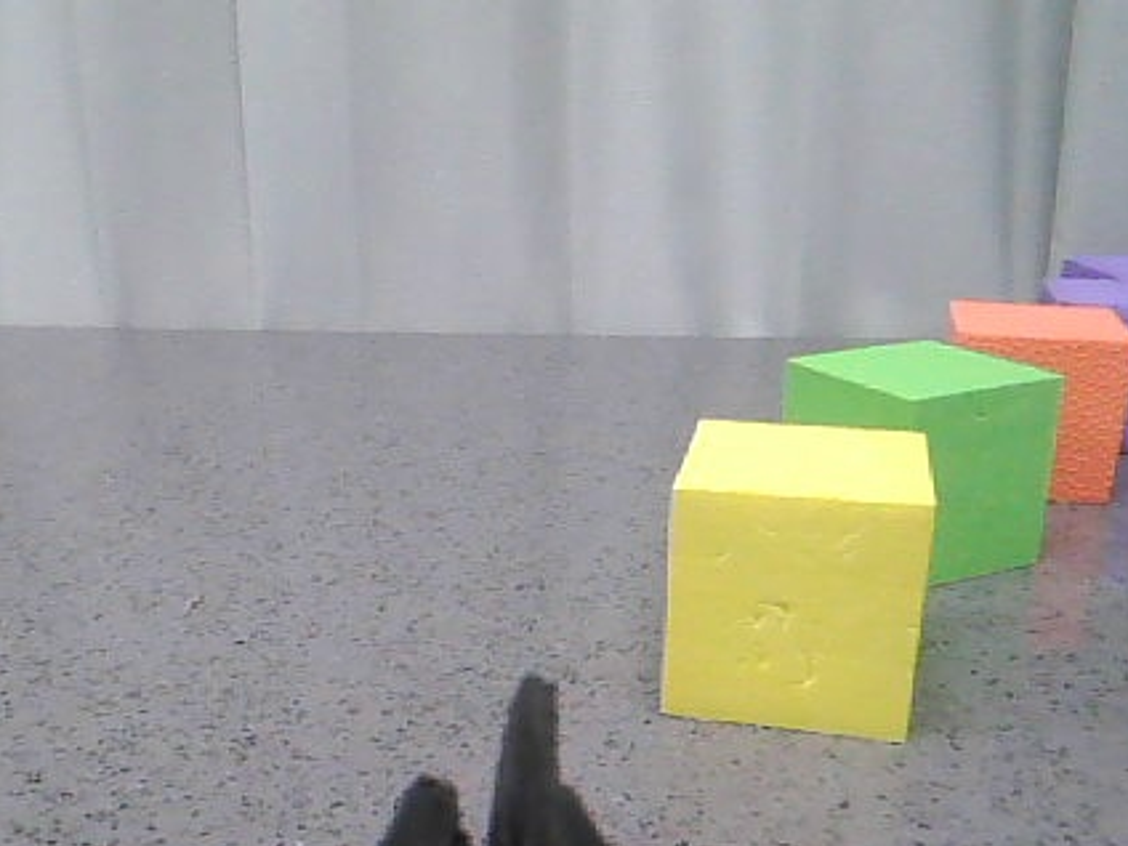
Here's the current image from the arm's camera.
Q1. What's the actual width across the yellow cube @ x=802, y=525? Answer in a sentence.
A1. It's about 2.3 inches across.

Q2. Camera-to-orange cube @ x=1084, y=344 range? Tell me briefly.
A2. Somewhere near 17.9 inches.

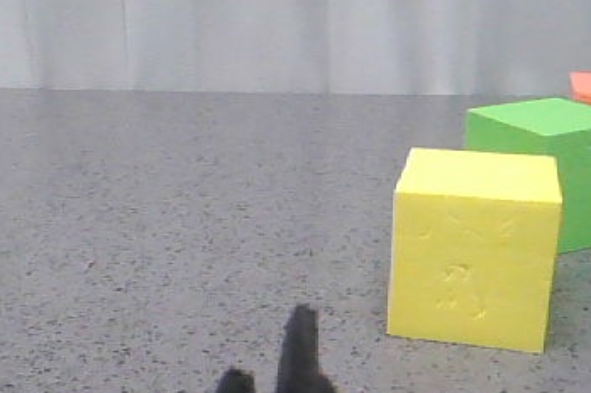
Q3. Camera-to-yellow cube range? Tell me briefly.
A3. Somewhere near 12.0 inches.

